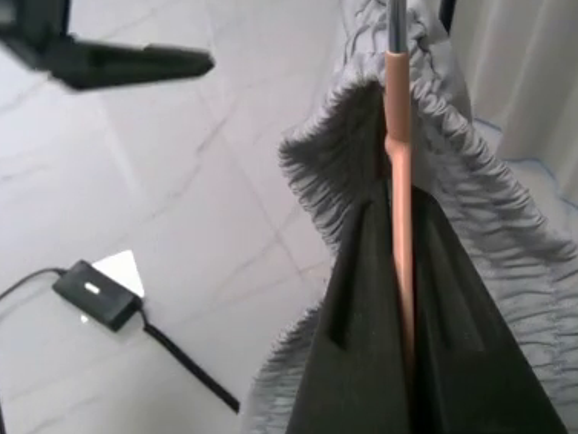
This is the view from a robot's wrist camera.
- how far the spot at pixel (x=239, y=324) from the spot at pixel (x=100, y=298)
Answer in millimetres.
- Around 342mm.
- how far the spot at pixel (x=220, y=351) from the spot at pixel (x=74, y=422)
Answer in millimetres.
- Around 332mm.
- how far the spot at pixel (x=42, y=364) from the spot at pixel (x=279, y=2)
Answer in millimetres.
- Around 1709mm.
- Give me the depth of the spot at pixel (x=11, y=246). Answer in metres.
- About 1.429m.
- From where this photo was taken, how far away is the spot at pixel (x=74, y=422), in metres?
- The camera is 1.129m from the spot at pixel (x=74, y=422).
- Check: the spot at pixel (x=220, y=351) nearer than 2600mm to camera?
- Yes.
